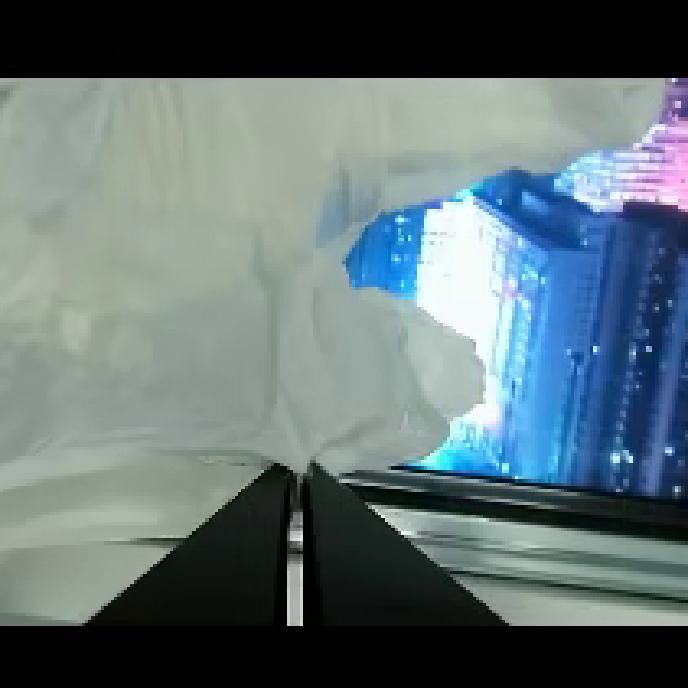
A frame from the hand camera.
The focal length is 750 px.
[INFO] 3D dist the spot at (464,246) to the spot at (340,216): 3 in
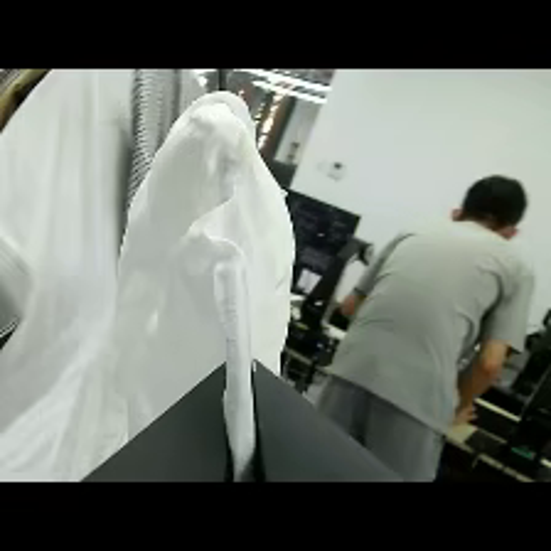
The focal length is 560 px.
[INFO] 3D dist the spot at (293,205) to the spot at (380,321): 55 in
